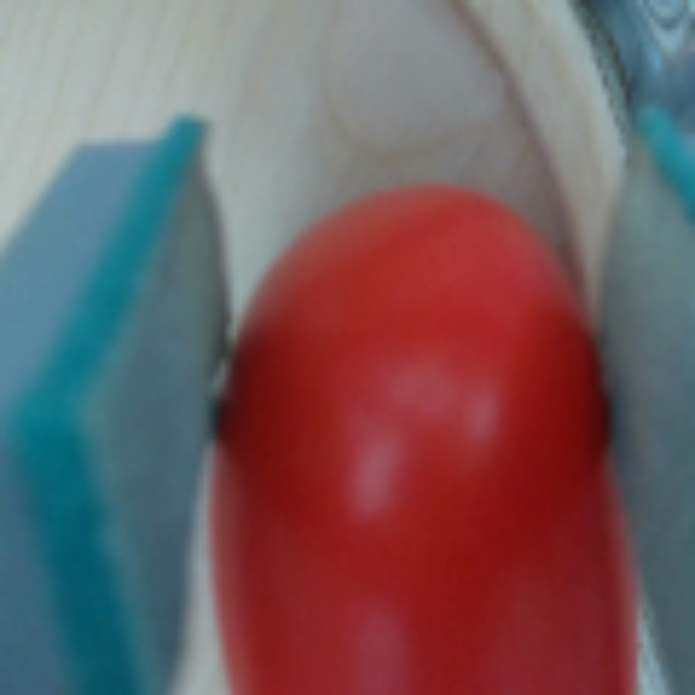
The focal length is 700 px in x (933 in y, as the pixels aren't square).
Give me the direct distance from the surface at (165, 31) to the surface at (257, 130). A rough figure will do.
Answer:
That's roughly 15 millimeters.
Quick one: depth of the surface at (477, 124)? A rough figure will do.
Answer:
It's about 92 millimeters away.
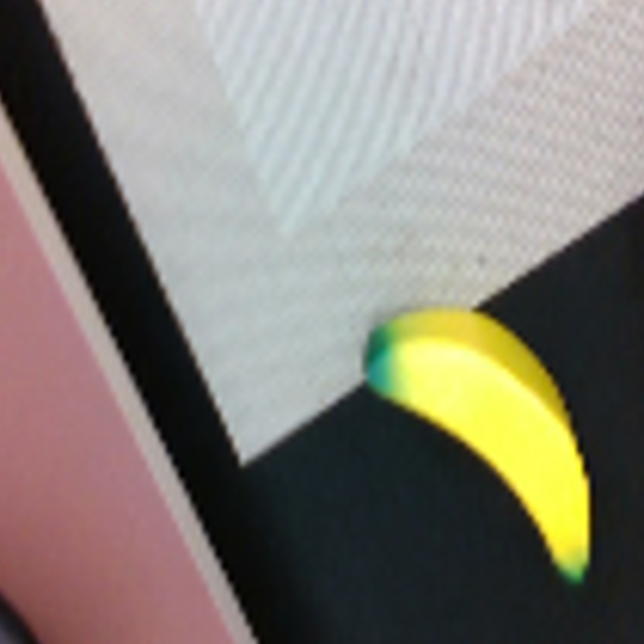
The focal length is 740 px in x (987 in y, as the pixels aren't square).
Give me the direct distance from the surface at (622, 622) to the yellow banana @ (499, 426). A rough figure will do.
Answer:
That's roughly 69 millimeters.
Quick one: depth of the surface at (46, 107)? A rough figure will do.
Answer:
It's about 213 millimeters away.
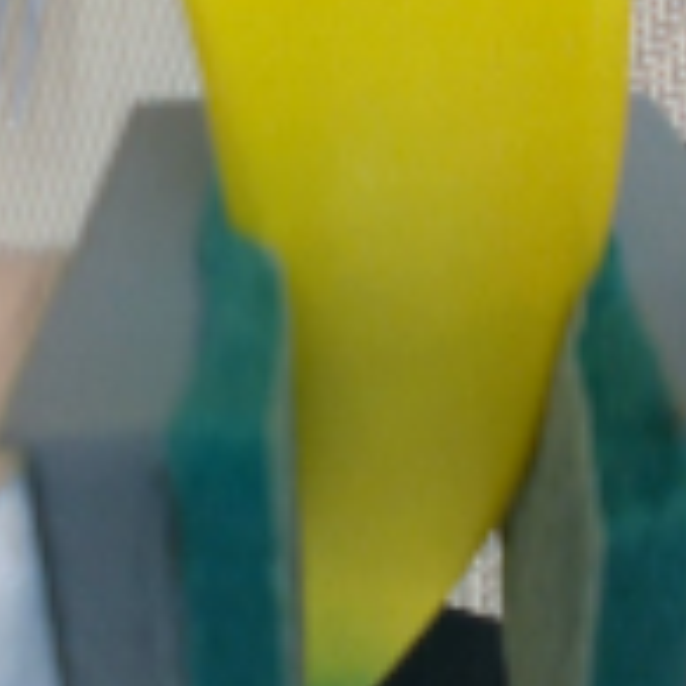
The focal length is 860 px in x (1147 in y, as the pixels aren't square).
Give me the direct distance from the surface at (484, 675) to the yellow banana @ (399, 229). A rough figure will do.
Answer:
That's roughly 156 millimeters.
Quick one: depth of the surface at (357, 222)? A rough figure will do.
Answer:
It's about 63 millimeters away.
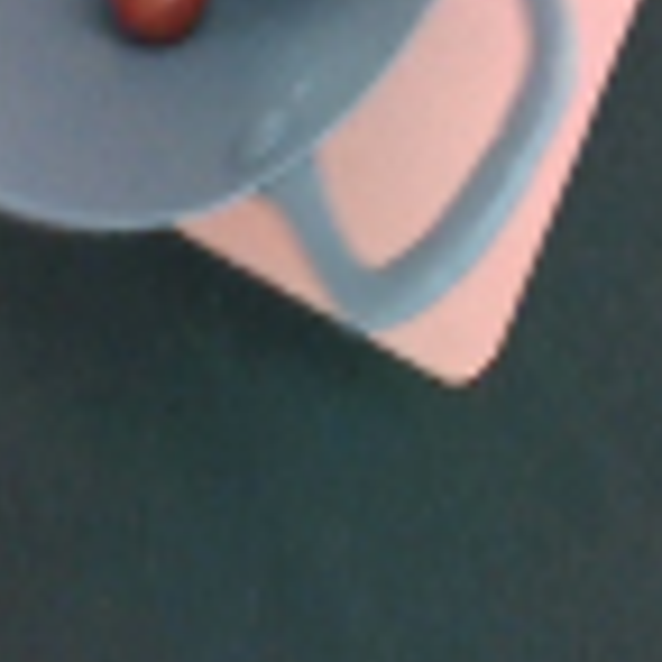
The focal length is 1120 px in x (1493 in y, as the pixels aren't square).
Give me the direct distance from the grey pan @ (32, 105) to the surface at (629, 317). A rough figure will do.
Answer:
That's roughly 141 millimeters.
Quick one: depth of the grey pan @ (32, 105)? A rough figure will do.
Answer:
It's about 187 millimeters away.
